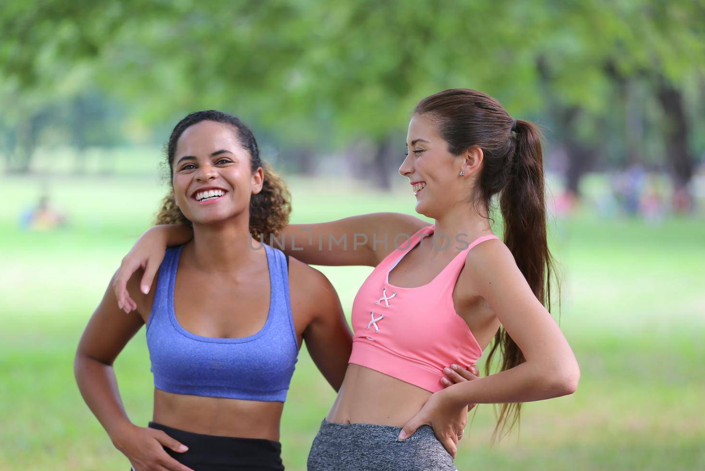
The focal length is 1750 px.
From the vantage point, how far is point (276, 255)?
6008 mm

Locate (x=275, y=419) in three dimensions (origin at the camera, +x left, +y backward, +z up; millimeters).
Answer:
(254, -5749, -601)

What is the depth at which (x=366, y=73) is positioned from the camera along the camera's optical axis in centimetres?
1844

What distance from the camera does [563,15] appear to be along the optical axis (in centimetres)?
2016

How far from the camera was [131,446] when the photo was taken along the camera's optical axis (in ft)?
18.4

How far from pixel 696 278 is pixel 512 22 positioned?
35.0ft

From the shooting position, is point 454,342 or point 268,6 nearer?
point 454,342

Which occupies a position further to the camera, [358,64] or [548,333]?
[358,64]

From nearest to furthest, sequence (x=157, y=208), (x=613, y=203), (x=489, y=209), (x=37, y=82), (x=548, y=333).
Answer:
(x=548, y=333) → (x=489, y=209) → (x=157, y=208) → (x=37, y=82) → (x=613, y=203)

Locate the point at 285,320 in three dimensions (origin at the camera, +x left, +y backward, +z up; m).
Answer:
(0.22, -5.68, -0.27)

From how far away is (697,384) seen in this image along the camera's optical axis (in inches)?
615

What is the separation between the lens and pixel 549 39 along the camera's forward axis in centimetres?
2252

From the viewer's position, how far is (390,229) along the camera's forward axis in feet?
20.2

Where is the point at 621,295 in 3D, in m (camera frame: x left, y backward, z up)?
(-3.99, -26.03, -0.89)

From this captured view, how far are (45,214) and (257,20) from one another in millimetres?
29544

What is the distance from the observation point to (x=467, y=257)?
5175 millimetres

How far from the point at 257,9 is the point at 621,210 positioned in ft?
140

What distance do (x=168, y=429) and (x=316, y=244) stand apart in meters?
1.16

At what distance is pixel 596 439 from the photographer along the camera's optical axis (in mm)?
12765

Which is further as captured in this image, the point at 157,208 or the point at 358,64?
the point at 358,64

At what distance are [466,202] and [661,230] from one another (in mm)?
42629

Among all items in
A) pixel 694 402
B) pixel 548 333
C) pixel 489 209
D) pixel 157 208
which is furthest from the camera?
pixel 694 402

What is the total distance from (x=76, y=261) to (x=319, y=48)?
48.8ft
